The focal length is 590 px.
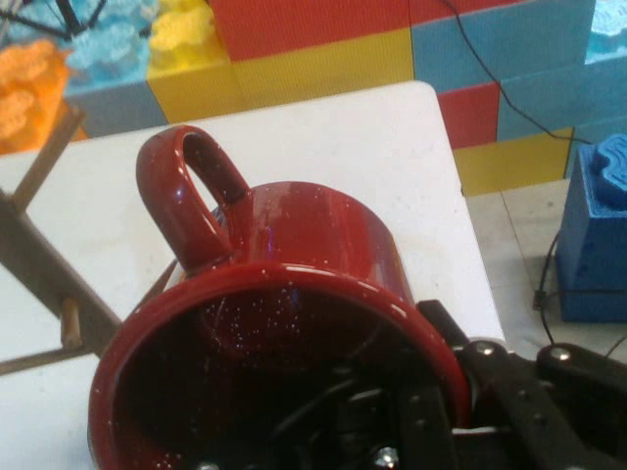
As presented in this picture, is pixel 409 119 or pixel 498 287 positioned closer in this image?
pixel 409 119

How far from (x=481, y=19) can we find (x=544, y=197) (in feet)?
1.531

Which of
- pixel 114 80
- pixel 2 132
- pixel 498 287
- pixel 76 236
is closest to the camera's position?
pixel 76 236

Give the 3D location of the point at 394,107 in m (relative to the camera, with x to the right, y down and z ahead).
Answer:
(0.094, -0.150, 0.699)

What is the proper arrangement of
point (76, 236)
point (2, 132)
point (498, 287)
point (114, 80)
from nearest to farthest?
point (76, 236) < point (2, 132) < point (114, 80) < point (498, 287)

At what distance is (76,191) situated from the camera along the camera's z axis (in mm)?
708

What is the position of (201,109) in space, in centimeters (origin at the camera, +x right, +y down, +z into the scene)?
(-19.8, -21.9, 104.1)

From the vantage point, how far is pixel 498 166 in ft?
4.019

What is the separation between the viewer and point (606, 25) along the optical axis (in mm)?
1032

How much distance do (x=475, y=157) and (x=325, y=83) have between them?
1.207ft

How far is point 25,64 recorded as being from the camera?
3.335 feet

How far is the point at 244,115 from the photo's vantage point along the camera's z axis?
74.1cm

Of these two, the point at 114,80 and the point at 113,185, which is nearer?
the point at 113,185

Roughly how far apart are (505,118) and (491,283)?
320 millimetres

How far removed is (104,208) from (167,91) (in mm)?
389

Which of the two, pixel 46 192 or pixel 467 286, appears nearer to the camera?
pixel 467 286

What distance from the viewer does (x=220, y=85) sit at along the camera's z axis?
100.9cm

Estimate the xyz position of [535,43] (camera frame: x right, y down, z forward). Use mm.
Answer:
(367, -318, 995)

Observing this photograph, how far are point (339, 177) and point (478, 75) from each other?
0.515 m

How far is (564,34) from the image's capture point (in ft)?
3.234

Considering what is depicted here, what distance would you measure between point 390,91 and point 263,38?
1.051 ft

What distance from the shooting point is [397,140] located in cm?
66.4

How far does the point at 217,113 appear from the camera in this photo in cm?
104.8
